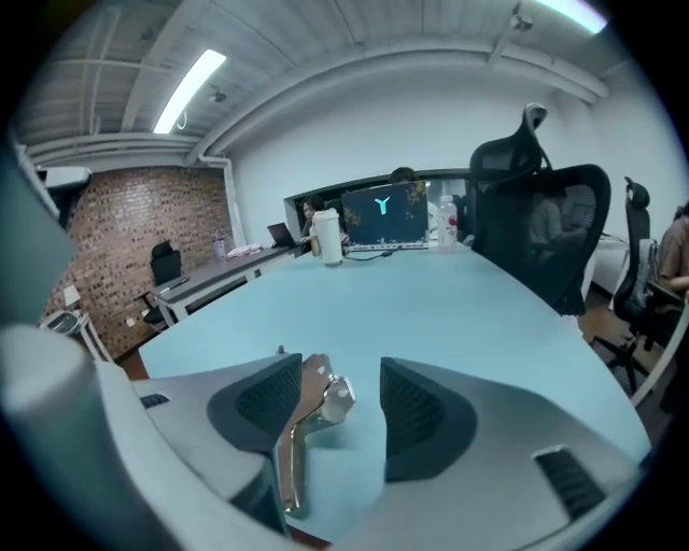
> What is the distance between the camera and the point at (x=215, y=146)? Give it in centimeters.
160 centimeters
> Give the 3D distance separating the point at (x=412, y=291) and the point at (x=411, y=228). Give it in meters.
0.39 meters
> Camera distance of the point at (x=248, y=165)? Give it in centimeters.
207 centimeters
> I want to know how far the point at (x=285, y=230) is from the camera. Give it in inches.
47 inches
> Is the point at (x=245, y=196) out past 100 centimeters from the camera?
yes
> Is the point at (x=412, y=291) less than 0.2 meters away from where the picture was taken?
no
